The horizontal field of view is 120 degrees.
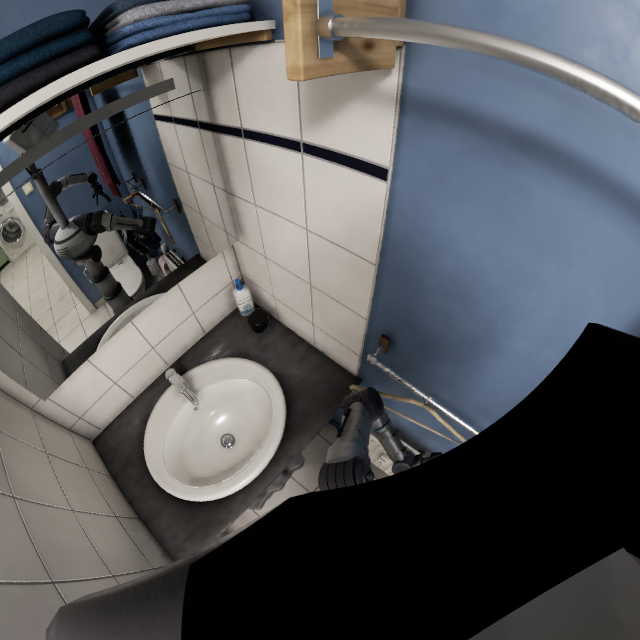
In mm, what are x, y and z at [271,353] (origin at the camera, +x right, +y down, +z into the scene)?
(-182, 126, 1131)

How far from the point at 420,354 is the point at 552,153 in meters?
0.563

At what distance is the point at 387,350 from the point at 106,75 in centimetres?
101.1

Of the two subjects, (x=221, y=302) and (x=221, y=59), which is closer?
(x=221, y=59)

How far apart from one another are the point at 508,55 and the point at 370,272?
54.6cm

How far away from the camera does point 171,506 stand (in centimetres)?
79.1

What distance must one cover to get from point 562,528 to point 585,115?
1.385 ft

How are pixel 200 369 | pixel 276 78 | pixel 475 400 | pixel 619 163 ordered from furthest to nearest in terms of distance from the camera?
pixel 200 369 → pixel 475 400 → pixel 276 78 → pixel 619 163

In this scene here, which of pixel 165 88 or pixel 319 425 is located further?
pixel 319 425

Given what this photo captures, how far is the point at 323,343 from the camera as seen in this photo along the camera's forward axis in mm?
1083

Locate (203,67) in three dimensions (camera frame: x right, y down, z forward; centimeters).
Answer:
(-27.9, -60.4, 51.5)

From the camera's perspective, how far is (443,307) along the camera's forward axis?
581mm

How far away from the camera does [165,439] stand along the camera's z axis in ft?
3.005

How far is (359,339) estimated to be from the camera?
0.890 metres

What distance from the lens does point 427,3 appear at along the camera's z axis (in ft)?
0.704

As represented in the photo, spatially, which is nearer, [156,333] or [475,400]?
[475,400]

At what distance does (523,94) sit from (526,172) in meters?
0.106

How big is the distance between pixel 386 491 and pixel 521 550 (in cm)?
1.0

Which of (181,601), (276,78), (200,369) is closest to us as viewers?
(181,601)

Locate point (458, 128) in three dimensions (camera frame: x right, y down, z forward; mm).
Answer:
(189, -261, 329)

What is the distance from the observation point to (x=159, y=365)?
1057 millimetres

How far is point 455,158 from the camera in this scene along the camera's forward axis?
1.196 feet

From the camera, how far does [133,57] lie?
0.239 metres
